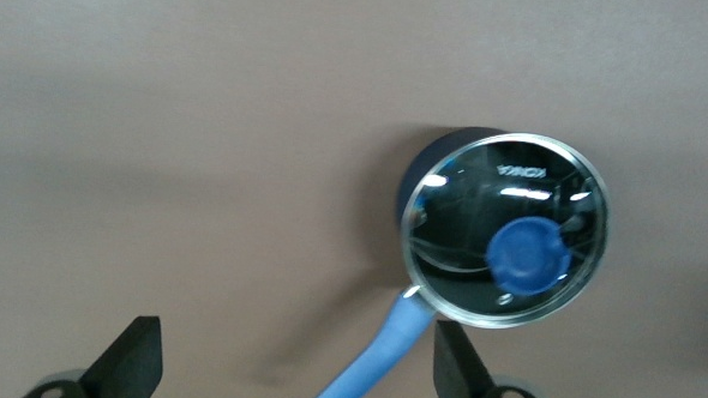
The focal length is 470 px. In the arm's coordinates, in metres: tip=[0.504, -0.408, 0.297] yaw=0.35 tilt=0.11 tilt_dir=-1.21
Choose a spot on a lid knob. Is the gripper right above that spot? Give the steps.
Lid knob: at (527, 254)
Spot straight below the gripper: (316, 172)
Gap right in the image ≈ 0.158 m
Gap up in the image ≈ -0.040 m
Image right, in the arm's axes = (cos(yaw), sin(yaw)) = (cos(0.35), sin(0.35)) = (0.939, 0.343)
Image up, in the arm's axes = (-sin(yaw), cos(yaw)) = (-0.343, 0.939)
Move = gap right × image right + gap up × image up = 0.158 × (0.939, 0.343) + (-0.040) × (-0.343, 0.939) = (0.162, 0.017) m
Goal = tip + move = (0.504, -0.408) + (0.162, 0.017) = (0.666, -0.391) m
Length of the move = √(0.162² + 0.017²) = 0.163 m
Lined up (within 0.02 m)? 0.163 ≥ 0.02, so no
